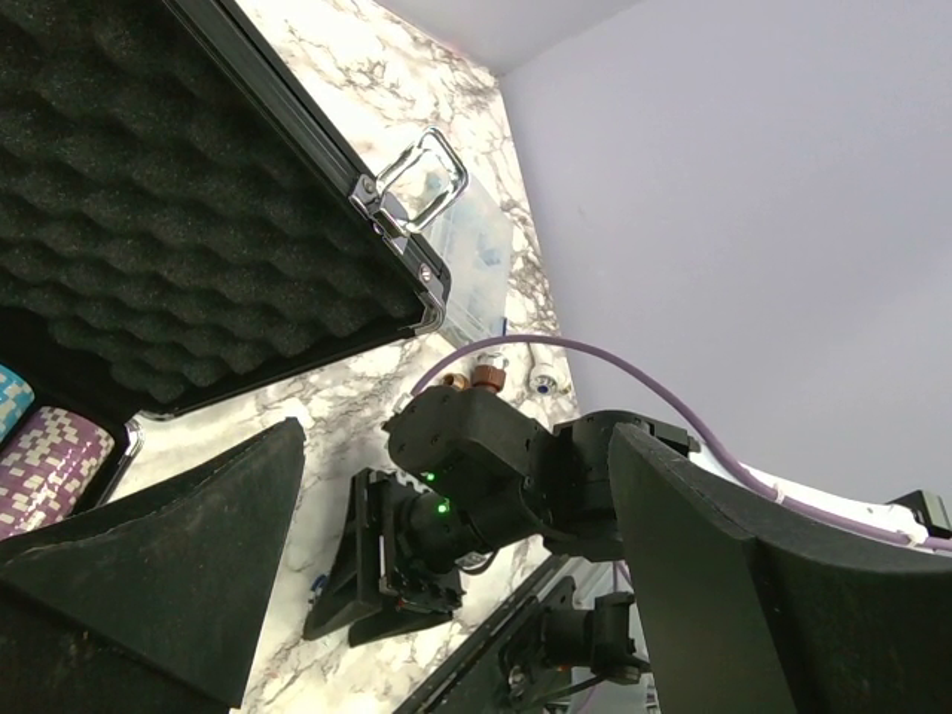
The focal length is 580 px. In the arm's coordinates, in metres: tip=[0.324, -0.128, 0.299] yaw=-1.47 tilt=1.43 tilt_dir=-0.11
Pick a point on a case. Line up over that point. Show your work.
Case: pixel (203, 249)
Where the gripper would land: (10, 537)
Offset right in the picture ≈ -0.018 m, after correcting for the viewing angle (in raw pixels, the point is right of the landing spot)
Offset up in the picture ≈ 0.097 m
Picture right, in the arm's axes = (cos(yaw), sin(yaw)) = (cos(-1.47), sin(-1.47)) = (0.101, -0.995)
Picture up, in the arm's axes = (-sin(yaw), cos(yaw)) = (0.995, 0.101)
Move = offset right · picture right + offset up · picture up = -0.018 · (0.101, -0.995) + 0.097 · (0.995, 0.101) = (0.095, 0.028) m
Goal = tip + move = (0.324, -0.128) + (0.095, 0.028) = (0.419, -0.100) m
Distance to move = √(0.095² + 0.028²) = 0.099 m
Already lined up (within 0.02 m)? 0.099 ≥ 0.02, so no
